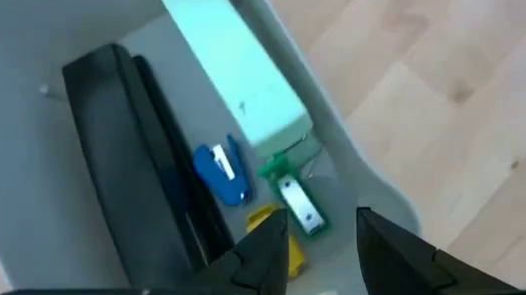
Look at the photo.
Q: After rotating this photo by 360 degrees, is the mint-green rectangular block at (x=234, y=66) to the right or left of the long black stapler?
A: right
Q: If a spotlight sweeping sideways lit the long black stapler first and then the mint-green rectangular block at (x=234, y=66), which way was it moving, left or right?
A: right
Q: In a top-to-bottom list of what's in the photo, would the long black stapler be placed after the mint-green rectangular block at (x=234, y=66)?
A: yes
